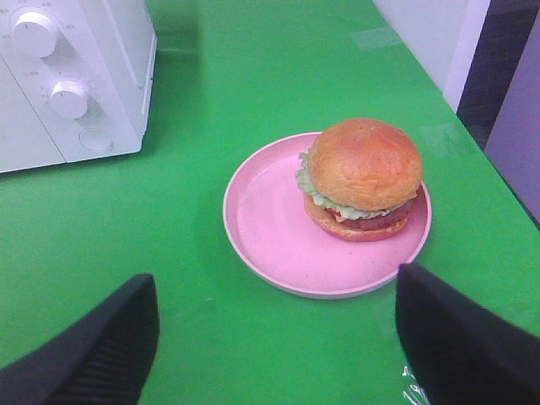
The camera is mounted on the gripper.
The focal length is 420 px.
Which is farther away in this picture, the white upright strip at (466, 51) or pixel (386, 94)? Pixel (386, 94)
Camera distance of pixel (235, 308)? 38.5 cm
